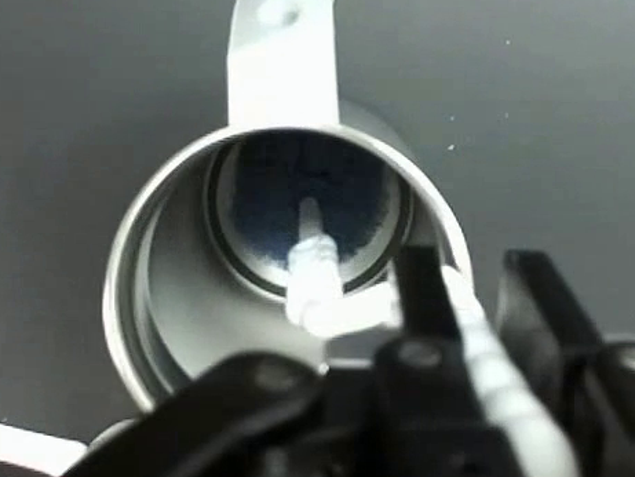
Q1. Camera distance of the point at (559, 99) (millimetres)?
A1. Its depth is about 449 mm.

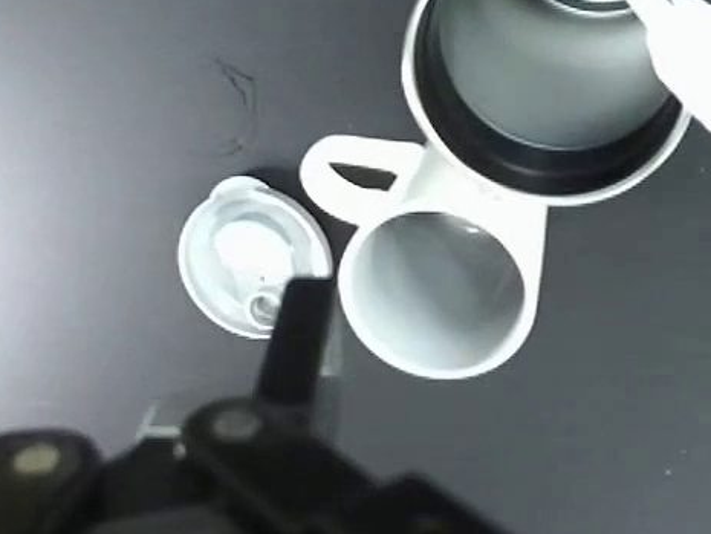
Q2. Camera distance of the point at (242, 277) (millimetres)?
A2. Its depth is about 640 mm.

